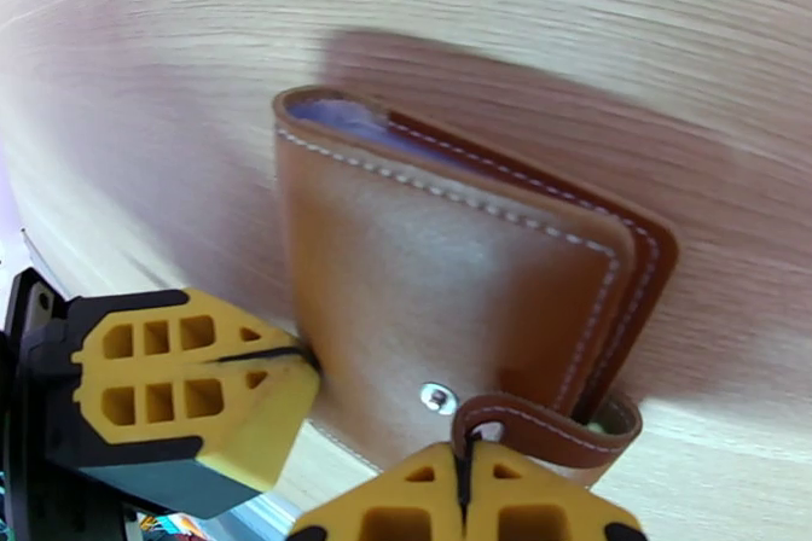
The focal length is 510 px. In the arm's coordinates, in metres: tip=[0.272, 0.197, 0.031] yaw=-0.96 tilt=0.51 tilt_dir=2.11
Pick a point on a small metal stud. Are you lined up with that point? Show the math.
Small metal stud: pixel (439, 395)
Going straight down, the gripper lands at: (523, 386)
Offset right in the image ≈ -0.012 m
Offset up in the image ≈ 0.007 m
Image right, in the arm's axes = (cos(yaw), sin(yaw)) = (cos(-0.96), sin(-0.96)) = (0.574, -0.819)
Image up, in the arm's axes = (-sin(yaw), cos(yaw)) = (0.819, 0.574)
Move = offset right × image right + offset up × image up = -0.012 × (0.574, -0.819) + 0.007 × (0.819, 0.574) = (-0.001, 0.014) m
Target = tip + move = (0.272, 0.197) + (-0.001, 0.014) = (0.271, 0.211) m
Distance to move = √((-0.001)² + 0.014²) = 0.014 m
Lined up (within 0.02 m)? 0.014 < 0.02, so yes
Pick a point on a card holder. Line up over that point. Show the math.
Card holder: pixel (442, 280)
Going straight down, the gripper lands at: (523, 386)
Offset right in the image ≈ -0.009 m
Offset up in the image ≈ 0.038 m
Image right, in the arm's axes = (cos(yaw), sin(yaw)) = (cos(-0.96), sin(-0.96)) = (0.574, -0.819)
Image up, in the arm's axes = (-sin(yaw), cos(yaw)) = (0.819, 0.574)
Move = offset right × image right + offset up × image up = -0.009 × (0.574, -0.819) + 0.038 × (0.819, 0.574) = (0.026, 0.029) m
Target = tip + move = (0.272, 0.197) + (0.026, 0.029) = (0.298, 0.226) m
Distance to move = √(0.026² + 0.029²) = 0.039 m
Already lined up (within 0.02 m)? 0.039 ≥ 0.02, so no
